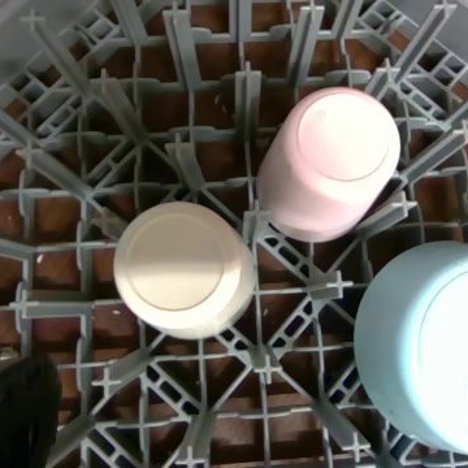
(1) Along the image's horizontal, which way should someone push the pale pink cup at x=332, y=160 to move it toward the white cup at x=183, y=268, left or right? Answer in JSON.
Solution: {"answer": "left"}
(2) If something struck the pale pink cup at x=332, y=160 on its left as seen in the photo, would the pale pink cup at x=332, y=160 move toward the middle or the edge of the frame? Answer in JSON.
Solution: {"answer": "the edge"}
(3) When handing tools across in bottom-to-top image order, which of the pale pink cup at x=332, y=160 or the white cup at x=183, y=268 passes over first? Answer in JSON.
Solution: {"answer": "the white cup"}
